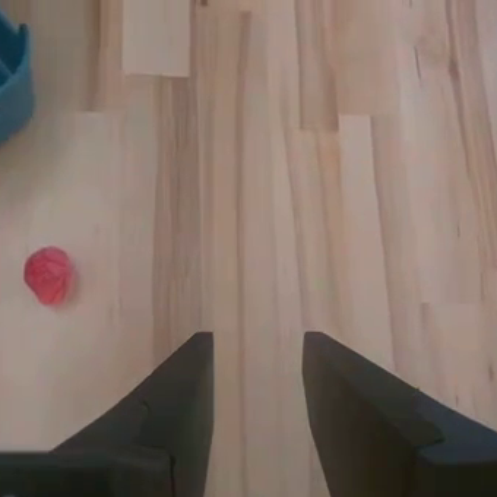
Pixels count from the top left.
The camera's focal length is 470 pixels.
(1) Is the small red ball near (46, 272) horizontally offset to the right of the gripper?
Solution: No
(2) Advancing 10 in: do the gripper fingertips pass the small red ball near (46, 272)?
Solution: Yes
